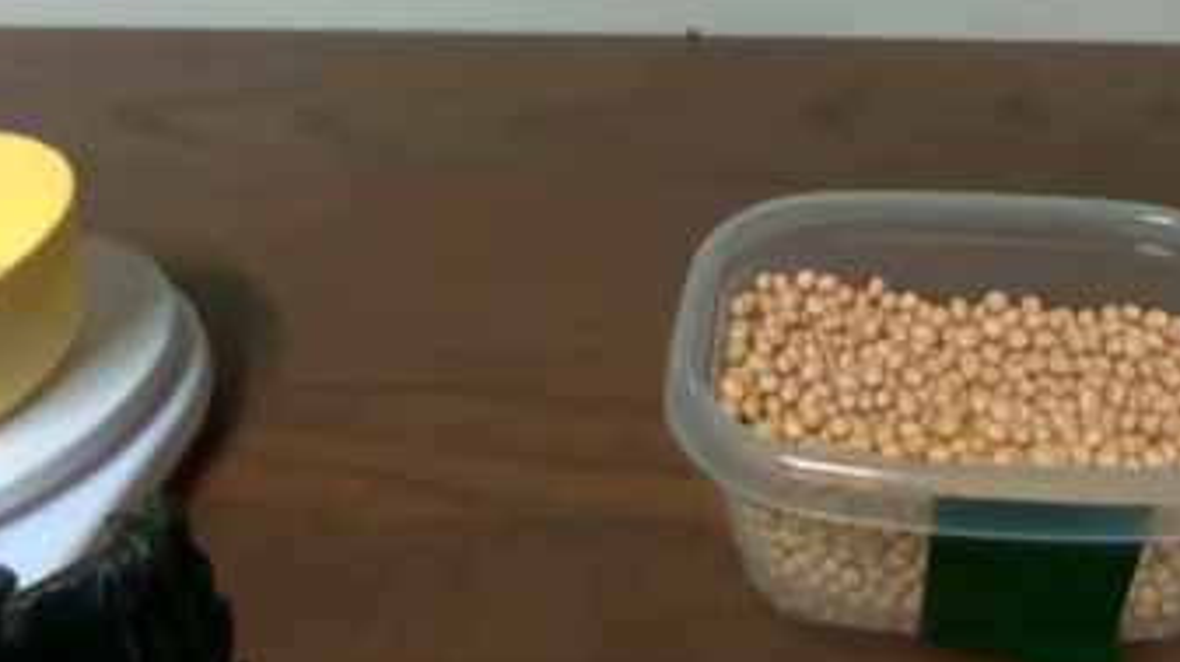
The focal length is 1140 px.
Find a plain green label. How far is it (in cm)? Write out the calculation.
Location: (1031, 590)
Edge pixels: (924, 566), (1129, 595)
Apparent size = √((1129 − 924)² + (595 − 566)²) = 207 px
Actual size ≈ 4.7 cm
Depth = focal length × actual size ÷ apparent size = 1140 × 4.7 ÷ 207 = 25.9 cm
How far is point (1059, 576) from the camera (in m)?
0.25
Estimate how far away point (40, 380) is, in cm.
30.5
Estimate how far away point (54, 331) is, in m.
0.31
